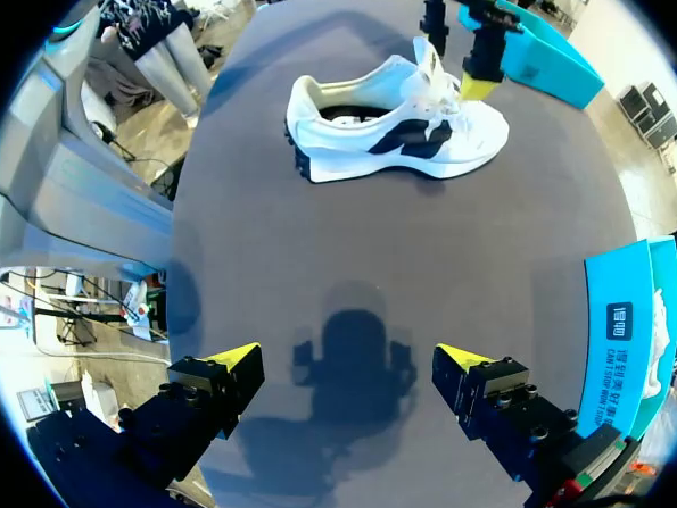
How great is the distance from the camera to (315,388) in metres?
0.238

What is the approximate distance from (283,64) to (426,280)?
0.466 m

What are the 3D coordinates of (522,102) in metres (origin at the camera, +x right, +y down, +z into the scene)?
(0.364, -0.311, 0.299)

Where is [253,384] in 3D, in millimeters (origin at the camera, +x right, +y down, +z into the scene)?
(-41, 62, 97)

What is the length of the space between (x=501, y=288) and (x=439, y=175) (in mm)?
159

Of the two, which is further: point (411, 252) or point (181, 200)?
point (181, 200)

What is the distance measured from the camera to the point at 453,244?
0.257m

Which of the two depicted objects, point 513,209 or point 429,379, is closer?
point 429,379

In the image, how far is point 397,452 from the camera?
0.210 m

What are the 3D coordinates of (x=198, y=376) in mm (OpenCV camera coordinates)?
(-49, 42, 64)

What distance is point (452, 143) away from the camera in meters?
0.231

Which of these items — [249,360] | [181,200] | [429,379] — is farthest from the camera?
[181,200]

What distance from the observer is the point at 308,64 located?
0.346 m

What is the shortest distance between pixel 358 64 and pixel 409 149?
0.843 ft

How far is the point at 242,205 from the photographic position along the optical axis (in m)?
0.290

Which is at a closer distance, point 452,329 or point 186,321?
point 452,329

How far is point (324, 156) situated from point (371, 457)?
0.362 meters

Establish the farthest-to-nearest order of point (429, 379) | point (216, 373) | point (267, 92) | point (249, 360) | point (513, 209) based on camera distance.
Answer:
1. point (267, 92)
2. point (513, 209)
3. point (429, 379)
4. point (249, 360)
5. point (216, 373)

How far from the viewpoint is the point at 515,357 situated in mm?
220

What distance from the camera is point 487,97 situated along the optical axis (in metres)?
0.303

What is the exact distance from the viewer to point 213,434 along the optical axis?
5.5 centimetres

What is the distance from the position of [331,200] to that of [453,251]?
156 millimetres

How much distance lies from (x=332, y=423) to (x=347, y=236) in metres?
0.220
